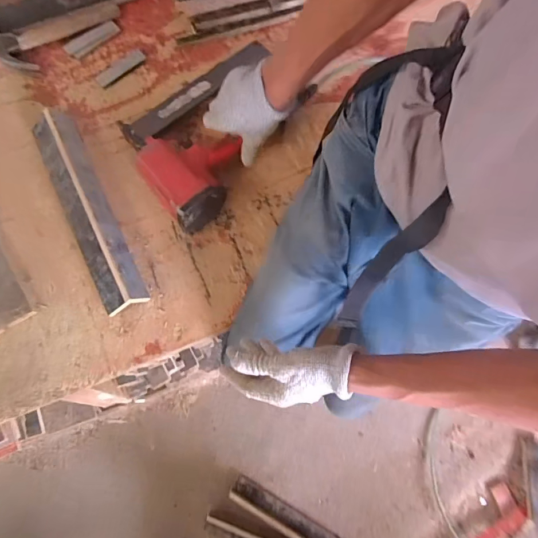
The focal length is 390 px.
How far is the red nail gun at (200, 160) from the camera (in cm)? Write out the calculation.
Opposite edges: (127, 140), (268, 49)
Real size ≈ 29.7 cm
Apparent size = √((268 - 127)² + (140 - 49)²) = 168 px
Depth = focal length × real size / apparent size = 390 × 29.7 / 168 = 68.9 cm
